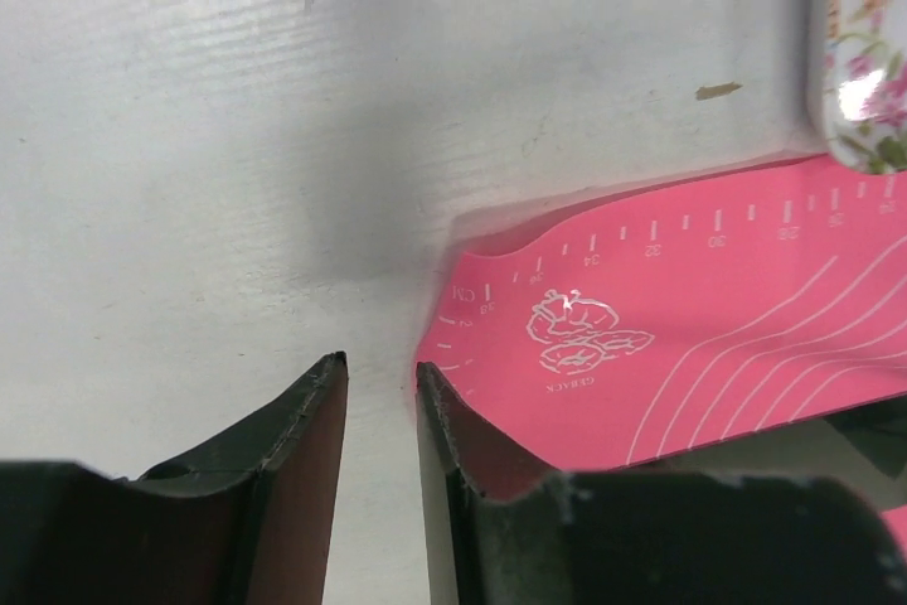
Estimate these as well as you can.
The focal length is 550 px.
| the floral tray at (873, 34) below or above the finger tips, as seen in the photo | above |
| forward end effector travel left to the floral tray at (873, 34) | 6.6 cm |
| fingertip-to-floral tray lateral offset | right: 12.9 cm |
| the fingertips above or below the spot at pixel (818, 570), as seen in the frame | above |
